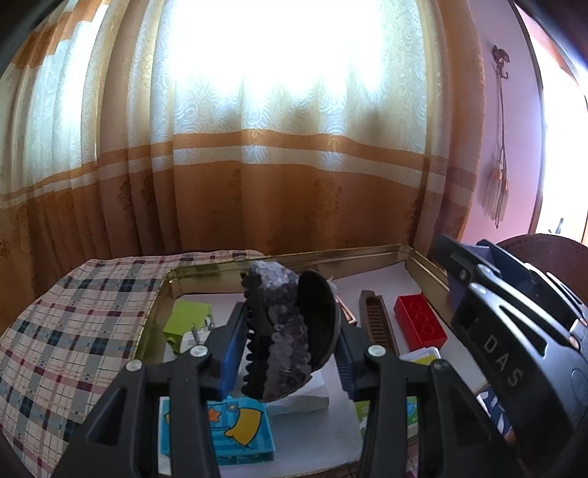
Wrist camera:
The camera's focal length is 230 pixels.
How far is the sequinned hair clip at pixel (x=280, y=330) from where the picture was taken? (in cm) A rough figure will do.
10 centimetres
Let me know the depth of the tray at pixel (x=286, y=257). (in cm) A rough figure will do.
25 centimetres
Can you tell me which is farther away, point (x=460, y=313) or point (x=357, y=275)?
point (x=357, y=275)
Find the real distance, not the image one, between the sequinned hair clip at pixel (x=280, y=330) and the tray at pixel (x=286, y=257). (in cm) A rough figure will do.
15 centimetres
